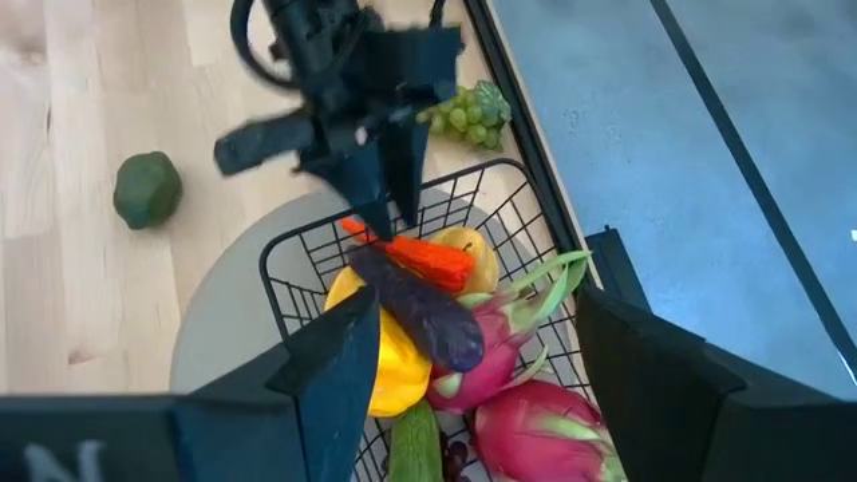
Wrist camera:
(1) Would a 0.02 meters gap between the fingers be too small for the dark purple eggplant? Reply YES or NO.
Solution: YES.
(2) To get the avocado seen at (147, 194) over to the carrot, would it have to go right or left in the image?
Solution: right
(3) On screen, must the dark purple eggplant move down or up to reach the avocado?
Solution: up
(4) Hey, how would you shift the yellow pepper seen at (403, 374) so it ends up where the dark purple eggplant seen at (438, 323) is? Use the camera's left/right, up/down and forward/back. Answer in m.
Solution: right by 0.024 / up by 0.037 / back by 0.009
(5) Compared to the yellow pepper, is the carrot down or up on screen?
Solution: up
